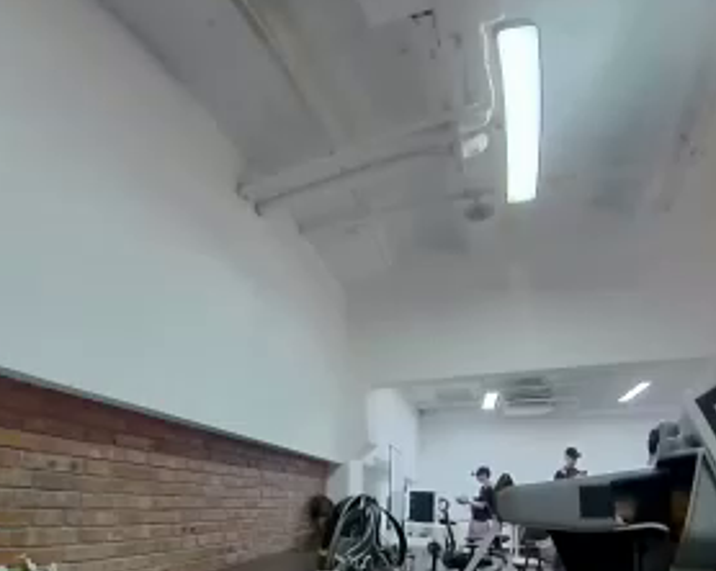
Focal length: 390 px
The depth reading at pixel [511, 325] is 11 feet.
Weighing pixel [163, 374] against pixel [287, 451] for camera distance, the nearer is pixel [163, 374].
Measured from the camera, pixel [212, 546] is 5 feet away.
